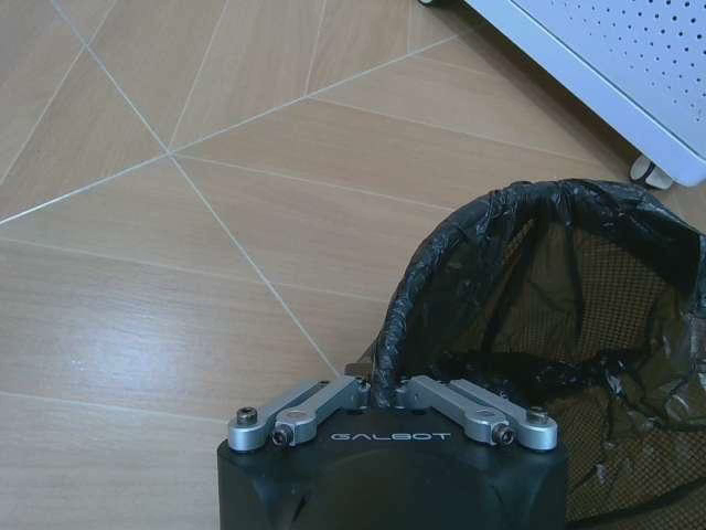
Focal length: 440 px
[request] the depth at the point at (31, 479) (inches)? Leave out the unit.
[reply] 13.4
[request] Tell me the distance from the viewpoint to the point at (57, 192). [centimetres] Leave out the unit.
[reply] 45.2
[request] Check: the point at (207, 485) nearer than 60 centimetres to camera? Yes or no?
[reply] yes
